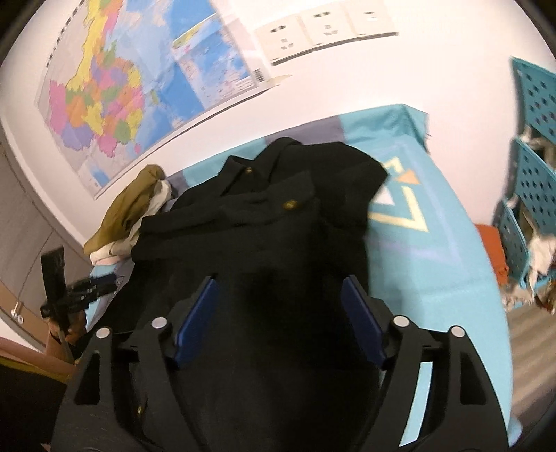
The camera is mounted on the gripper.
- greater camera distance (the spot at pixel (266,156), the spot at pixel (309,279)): the spot at pixel (266,156)
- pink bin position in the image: no pink bin in view
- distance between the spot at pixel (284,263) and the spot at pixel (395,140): 29.4 centimetres
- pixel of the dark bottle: not found
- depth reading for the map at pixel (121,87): 35.5 centimetres
